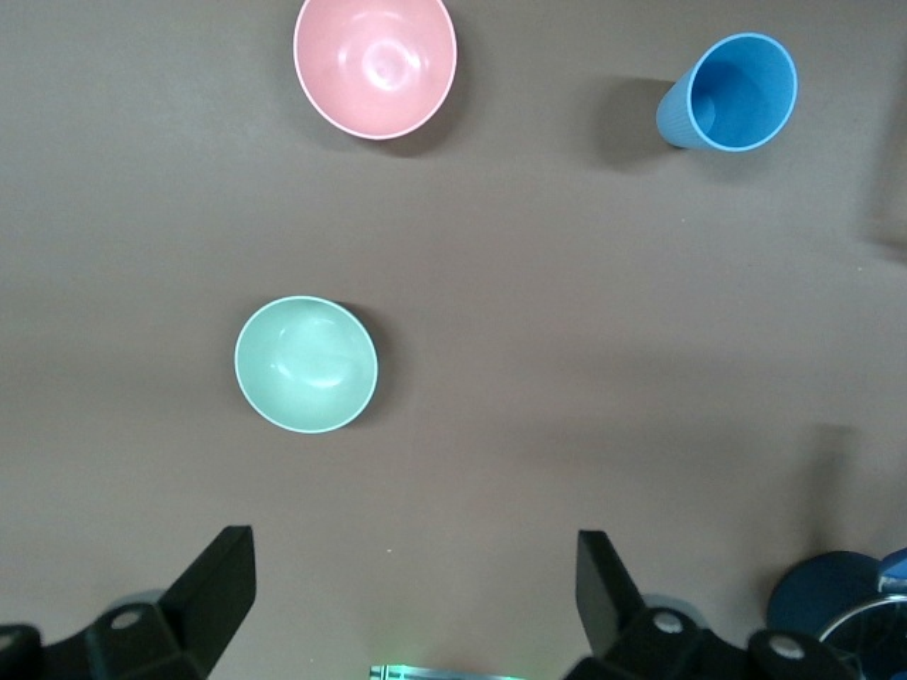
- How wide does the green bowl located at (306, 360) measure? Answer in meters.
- ~0.134 m
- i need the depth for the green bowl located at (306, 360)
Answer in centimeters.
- ~56.7 cm
